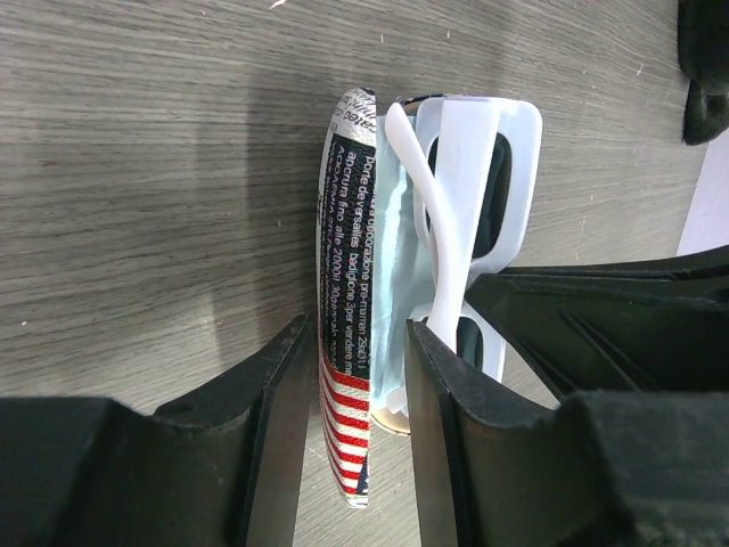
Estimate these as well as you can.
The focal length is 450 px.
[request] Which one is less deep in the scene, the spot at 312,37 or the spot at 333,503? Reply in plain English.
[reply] It looks like the spot at 312,37 is nearer.
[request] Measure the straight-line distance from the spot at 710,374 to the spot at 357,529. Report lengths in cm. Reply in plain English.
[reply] Approximately 20.8 centimetres.
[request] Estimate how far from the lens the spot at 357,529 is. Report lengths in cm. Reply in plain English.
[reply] 26.3 centimetres.
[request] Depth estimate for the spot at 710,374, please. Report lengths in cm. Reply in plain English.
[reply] Roughly 13.5 centimetres.
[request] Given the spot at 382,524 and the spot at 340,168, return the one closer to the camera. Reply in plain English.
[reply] the spot at 340,168
